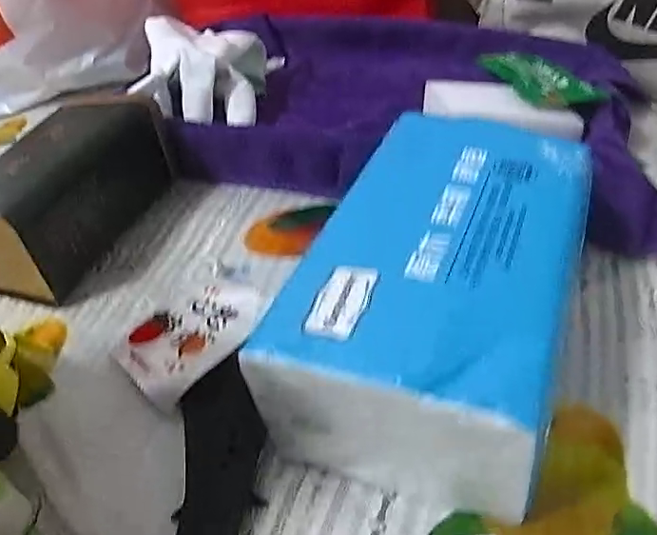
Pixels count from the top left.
Query: Looking at this photo, what's the depth of the surface at (618, 327)?
Result: 22.6 cm
Query: The surface at (30, 392): more than 10 cm from the lens or not? Write 1 for yes and 0 for no.
Result: 1
Query: Check whether the distance from the camera to the surface at (513, 420) is below 30 cm. Write 1 for yes and 0 for no.
Result: 1
